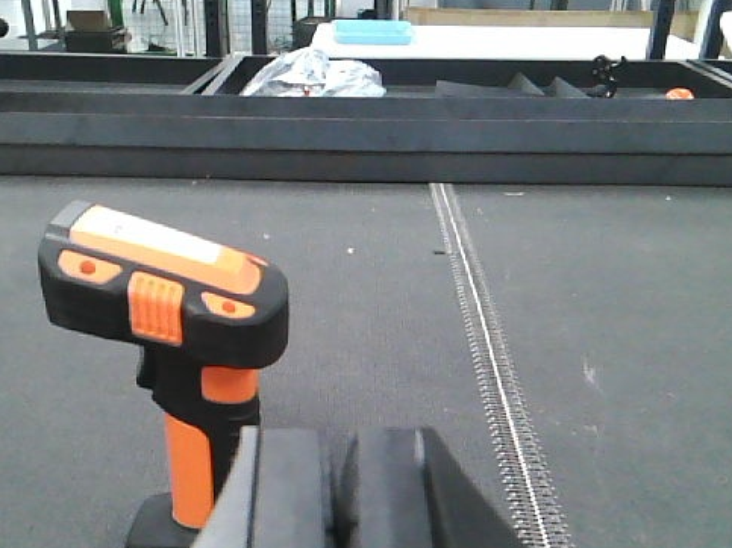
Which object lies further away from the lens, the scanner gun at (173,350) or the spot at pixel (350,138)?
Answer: The spot at pixel (350,138).
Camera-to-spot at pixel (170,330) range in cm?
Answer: 30.5cm.
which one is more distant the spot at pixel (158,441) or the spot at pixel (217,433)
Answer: The spot at pixel (158,441).
